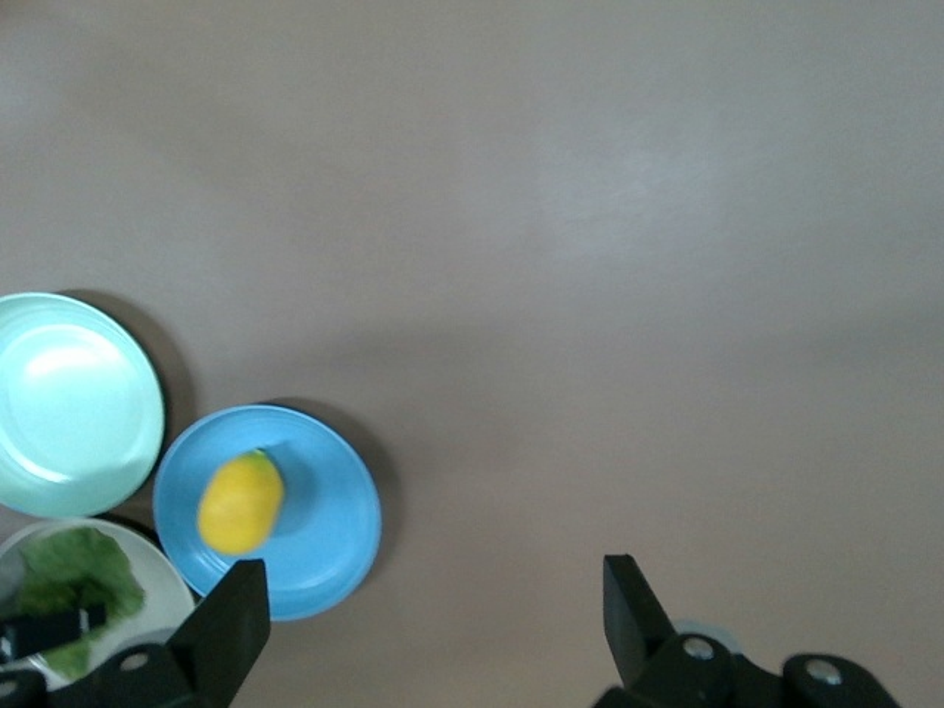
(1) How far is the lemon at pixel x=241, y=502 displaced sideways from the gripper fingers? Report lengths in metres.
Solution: 0.175 m to the left
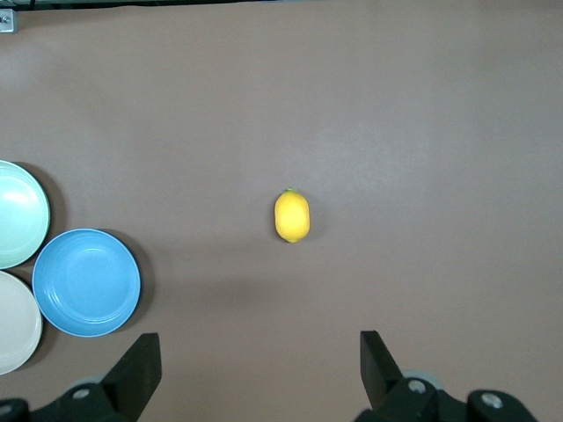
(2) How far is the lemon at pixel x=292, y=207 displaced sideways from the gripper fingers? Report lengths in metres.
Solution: 0.029 m to the right
